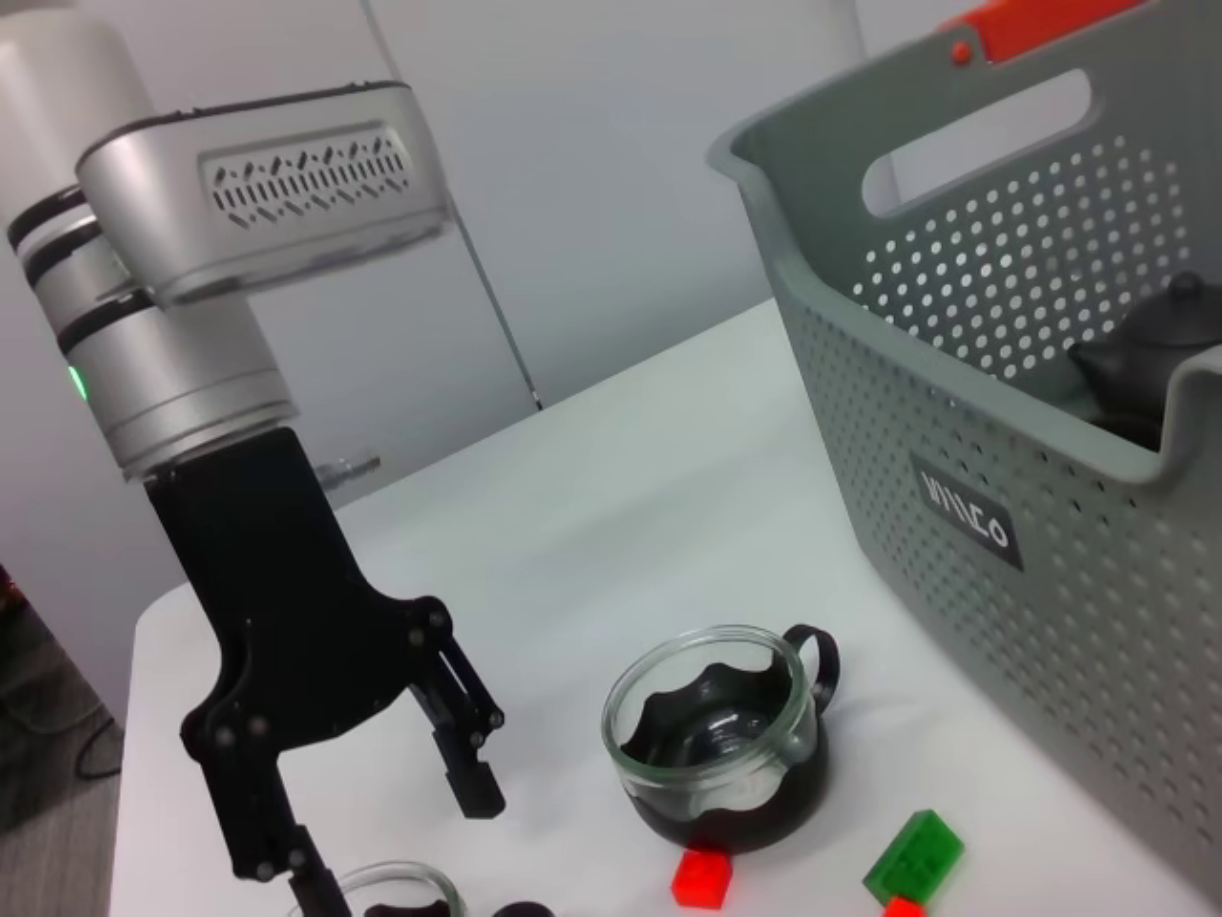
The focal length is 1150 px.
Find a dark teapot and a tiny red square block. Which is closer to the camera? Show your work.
Dark teapot: pixel (1173, 325), depth ≈ 48.3 cm
Tiny red square block: pixel (701, 879), depth ≈ 38.7 cm
Compare the depths: 38.7 < 48.3
Closer: tiny red square block
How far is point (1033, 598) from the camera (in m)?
0.329
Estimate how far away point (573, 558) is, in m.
0.603
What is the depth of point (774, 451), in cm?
62.1
